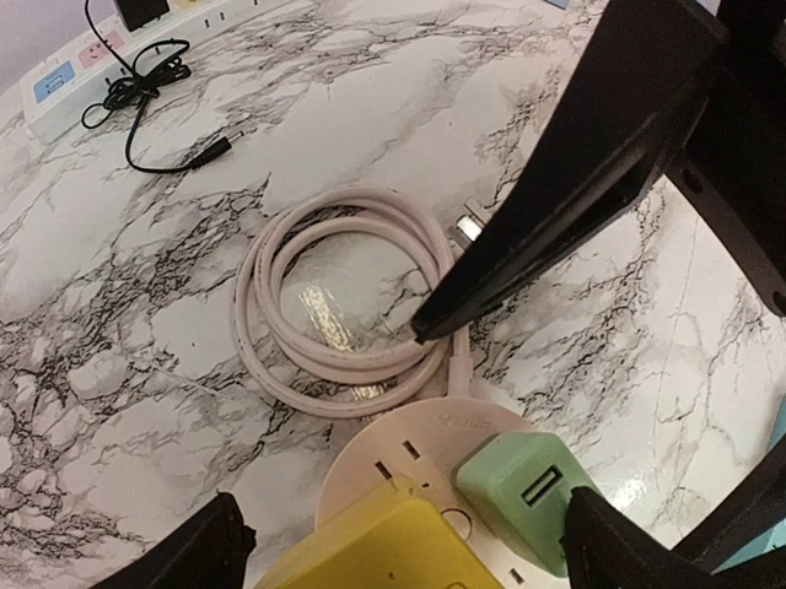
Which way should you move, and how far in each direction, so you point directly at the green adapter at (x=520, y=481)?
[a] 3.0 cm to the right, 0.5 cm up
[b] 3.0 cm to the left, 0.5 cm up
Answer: [a] 3.0 cm to the right, 0.5 cm up
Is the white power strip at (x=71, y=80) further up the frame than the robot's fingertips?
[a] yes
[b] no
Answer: [a] yes
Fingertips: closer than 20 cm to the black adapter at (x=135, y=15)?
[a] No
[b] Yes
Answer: [a] No
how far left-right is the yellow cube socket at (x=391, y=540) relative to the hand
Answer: 0.3 cm to the left.
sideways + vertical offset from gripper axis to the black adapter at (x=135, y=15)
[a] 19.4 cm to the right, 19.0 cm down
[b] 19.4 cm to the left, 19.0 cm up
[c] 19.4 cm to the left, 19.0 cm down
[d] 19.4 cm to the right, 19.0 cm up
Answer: [b] 19.4 cm to the left, 19.0 cm up
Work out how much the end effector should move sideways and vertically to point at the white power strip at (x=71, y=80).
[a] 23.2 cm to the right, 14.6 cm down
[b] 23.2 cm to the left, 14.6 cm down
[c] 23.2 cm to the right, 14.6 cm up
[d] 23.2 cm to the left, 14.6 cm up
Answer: [d] 23.2 cm to the left, 14.6 cm up
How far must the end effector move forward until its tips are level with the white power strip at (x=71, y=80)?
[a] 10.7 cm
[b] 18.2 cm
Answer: [b] 18.2 cm
